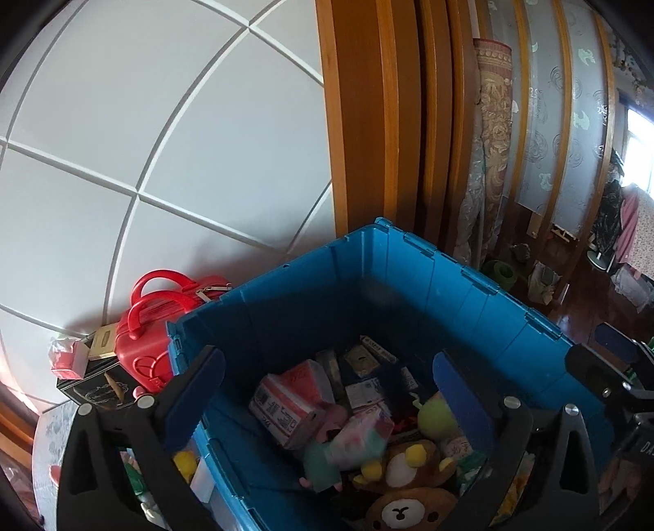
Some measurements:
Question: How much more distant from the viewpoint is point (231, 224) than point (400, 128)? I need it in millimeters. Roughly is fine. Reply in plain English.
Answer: 86 mm, approximately.

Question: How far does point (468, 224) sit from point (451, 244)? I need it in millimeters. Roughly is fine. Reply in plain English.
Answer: roughly 108 mm

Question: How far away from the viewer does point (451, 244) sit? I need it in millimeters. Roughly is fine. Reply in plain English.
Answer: Approximately 875 mm.

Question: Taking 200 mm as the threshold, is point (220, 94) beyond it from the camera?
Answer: Yes.

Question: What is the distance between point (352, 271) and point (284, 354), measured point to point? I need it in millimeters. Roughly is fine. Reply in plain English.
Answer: 210 mm or so.

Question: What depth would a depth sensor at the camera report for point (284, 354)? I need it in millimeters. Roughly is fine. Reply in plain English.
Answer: Approximately 475 mm.

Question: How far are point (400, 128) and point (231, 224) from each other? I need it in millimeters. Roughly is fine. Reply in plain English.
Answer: Roughly 448 mm in a straight line.

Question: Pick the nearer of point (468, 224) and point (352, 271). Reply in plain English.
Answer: Point (352, 271).

